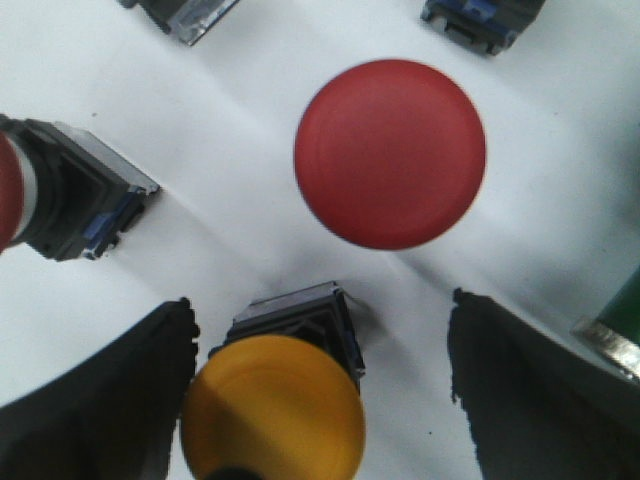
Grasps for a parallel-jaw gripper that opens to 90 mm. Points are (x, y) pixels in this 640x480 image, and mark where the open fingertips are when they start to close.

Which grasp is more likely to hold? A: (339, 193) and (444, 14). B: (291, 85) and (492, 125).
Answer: B

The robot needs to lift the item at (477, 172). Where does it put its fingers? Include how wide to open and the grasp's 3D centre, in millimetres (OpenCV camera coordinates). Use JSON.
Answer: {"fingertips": [[297, 78], [460, 253]], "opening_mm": 61, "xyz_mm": [15, -13, 126]}

